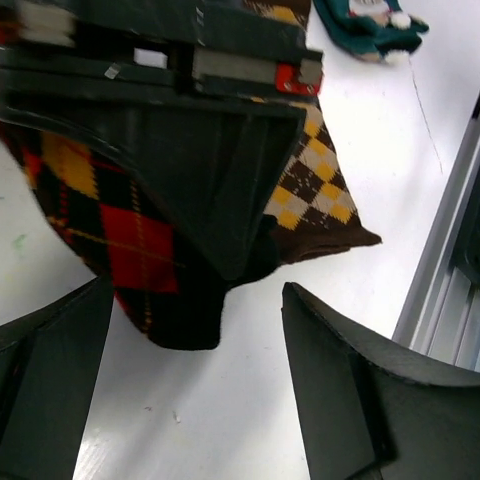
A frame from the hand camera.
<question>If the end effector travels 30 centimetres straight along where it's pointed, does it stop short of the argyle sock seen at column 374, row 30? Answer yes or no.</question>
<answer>No.</answer>
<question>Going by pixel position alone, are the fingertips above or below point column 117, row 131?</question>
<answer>Below.</answer>
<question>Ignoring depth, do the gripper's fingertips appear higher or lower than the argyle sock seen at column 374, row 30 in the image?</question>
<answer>Lower.</answer>
